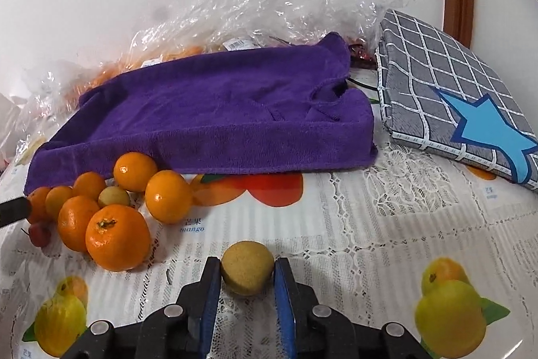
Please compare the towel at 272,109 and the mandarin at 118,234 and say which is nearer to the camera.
the mandarin
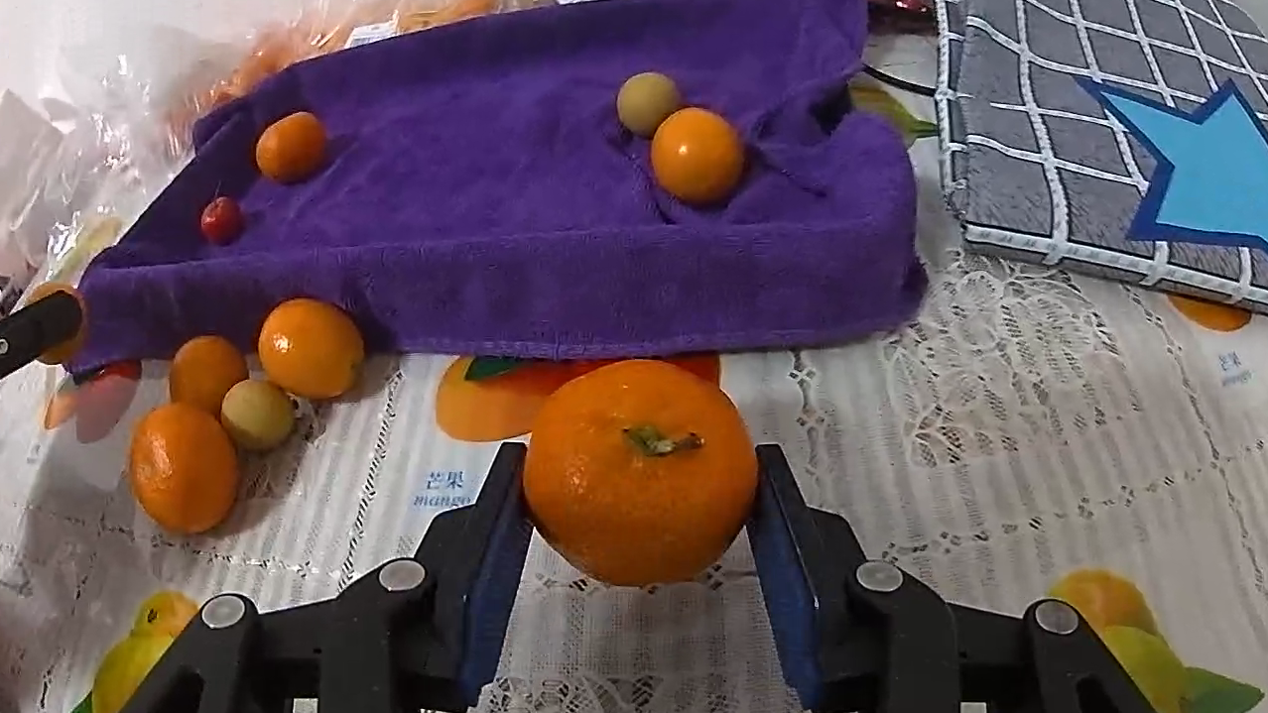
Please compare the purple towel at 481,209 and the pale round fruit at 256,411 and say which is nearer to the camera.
the pale round fruit
